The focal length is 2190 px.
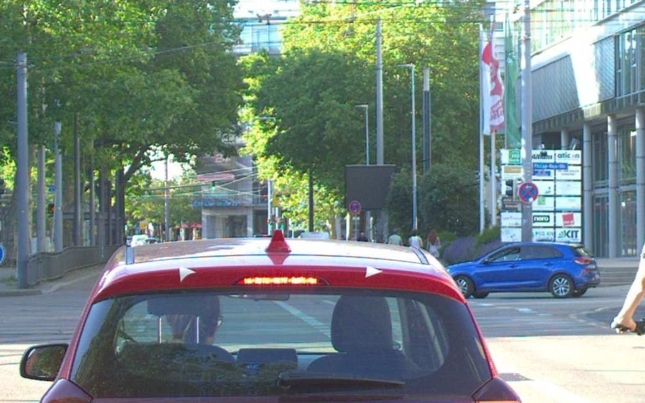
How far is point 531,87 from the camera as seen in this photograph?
75.6 metres

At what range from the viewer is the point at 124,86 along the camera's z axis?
2601 inches

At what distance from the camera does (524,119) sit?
75898 millimetres

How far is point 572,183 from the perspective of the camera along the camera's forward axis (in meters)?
70.0

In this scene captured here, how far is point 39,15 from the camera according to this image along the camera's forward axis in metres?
65.4

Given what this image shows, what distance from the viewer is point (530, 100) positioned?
75.5 metres

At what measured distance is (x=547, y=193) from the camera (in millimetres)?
61346

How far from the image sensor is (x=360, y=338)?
6502 mm
